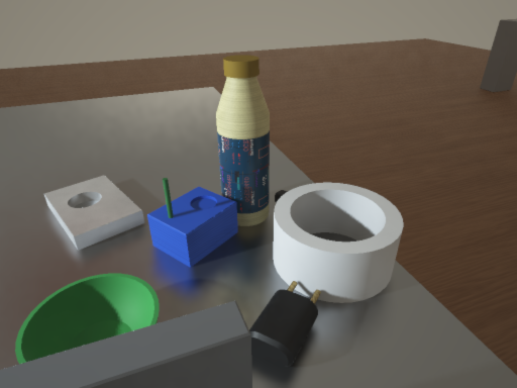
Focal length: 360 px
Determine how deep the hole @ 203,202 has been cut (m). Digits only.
0.003
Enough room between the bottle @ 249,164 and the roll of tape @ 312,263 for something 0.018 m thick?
Yes.
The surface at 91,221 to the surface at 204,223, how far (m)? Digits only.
0.118
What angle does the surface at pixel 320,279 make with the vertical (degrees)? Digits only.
0
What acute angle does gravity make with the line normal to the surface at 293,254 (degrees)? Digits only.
90
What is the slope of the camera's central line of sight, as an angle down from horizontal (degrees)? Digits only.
31
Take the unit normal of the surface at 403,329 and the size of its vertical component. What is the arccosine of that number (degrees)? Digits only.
0
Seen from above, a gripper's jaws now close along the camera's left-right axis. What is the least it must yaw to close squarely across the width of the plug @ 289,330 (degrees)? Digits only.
29
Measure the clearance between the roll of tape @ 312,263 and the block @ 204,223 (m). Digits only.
0.042
